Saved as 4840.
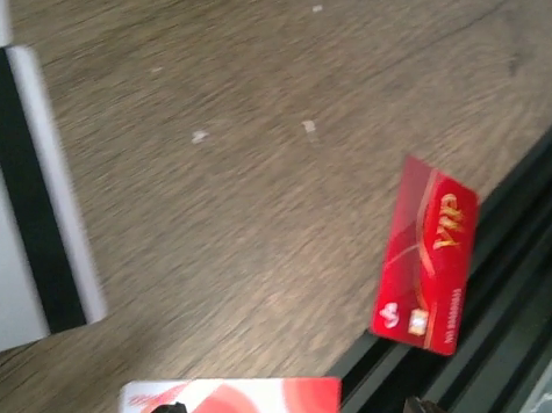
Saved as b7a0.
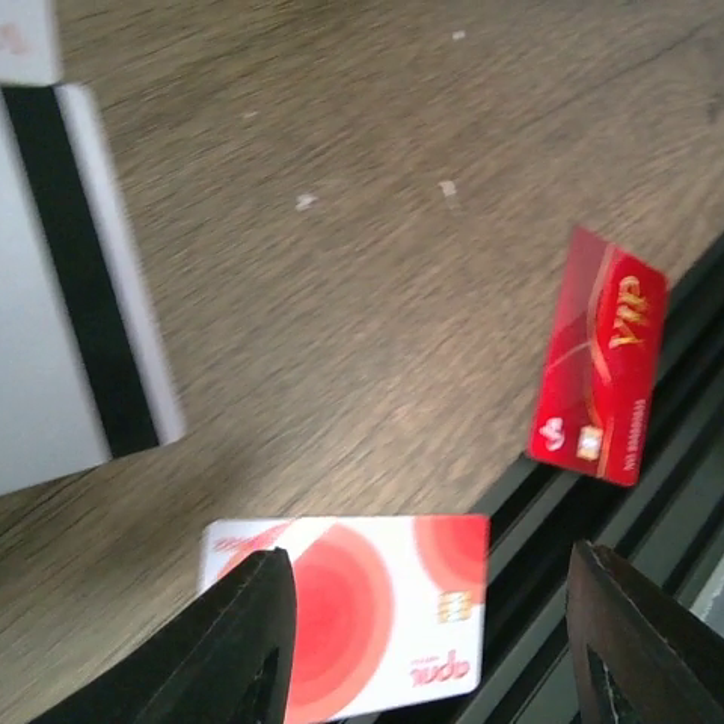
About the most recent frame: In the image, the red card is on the right.
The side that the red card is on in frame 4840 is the right.
